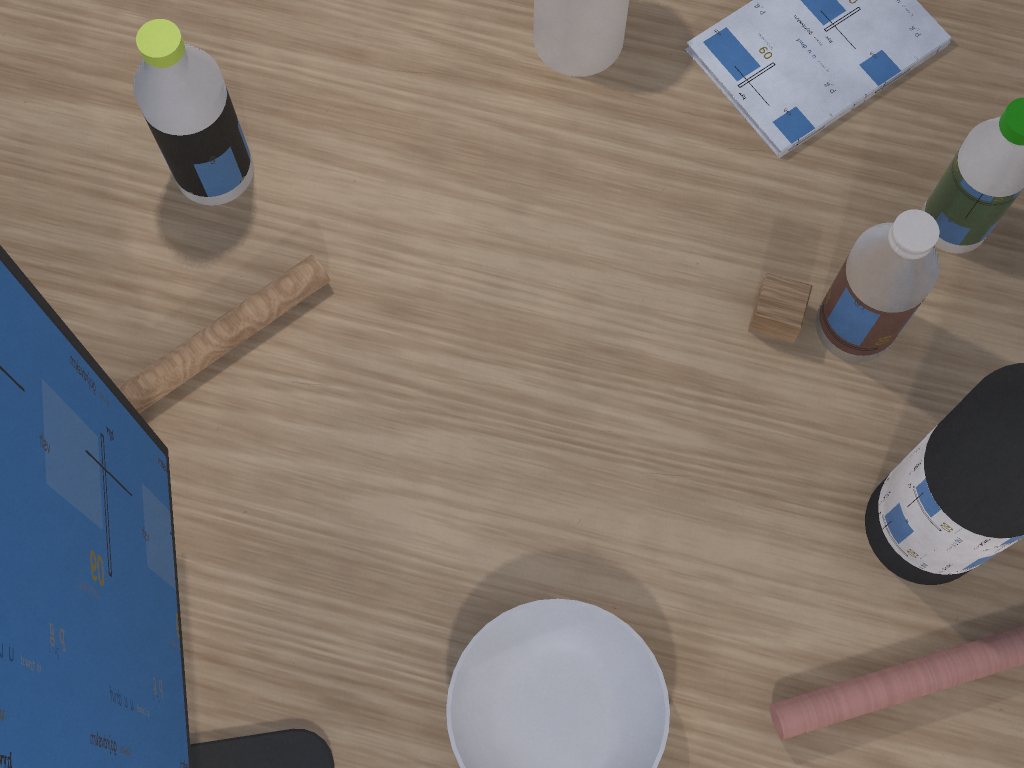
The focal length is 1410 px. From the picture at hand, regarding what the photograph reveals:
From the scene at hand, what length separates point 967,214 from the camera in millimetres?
1041

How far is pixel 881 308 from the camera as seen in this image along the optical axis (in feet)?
3.19

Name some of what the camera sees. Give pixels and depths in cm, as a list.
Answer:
- cube (780, 308): 104.7 cm

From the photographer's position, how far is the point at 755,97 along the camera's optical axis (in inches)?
44.61

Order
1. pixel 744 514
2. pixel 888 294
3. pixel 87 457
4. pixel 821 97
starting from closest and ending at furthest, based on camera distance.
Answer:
1. pixel 87 457
2. pixel 888 294
3. pixel 744 514
4. pixel 821 97

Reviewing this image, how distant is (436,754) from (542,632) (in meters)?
0.11

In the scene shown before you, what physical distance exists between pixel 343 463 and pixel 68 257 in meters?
0.28

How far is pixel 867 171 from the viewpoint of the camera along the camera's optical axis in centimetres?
112.4

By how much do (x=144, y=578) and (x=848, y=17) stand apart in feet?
2.37

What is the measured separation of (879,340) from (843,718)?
0.27m

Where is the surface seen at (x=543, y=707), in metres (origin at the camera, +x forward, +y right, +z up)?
(0.984, 0.022, -0.226)

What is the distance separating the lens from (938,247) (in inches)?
43.36

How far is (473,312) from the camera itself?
108.4 centimetres

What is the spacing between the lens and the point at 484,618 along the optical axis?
100.8 cm

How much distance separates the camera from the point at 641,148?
1.13 meters

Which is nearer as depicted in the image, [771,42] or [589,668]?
[589,668]

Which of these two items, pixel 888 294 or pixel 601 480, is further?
pixel 601 480

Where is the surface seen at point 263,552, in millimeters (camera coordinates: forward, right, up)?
(1023, -181, -123)
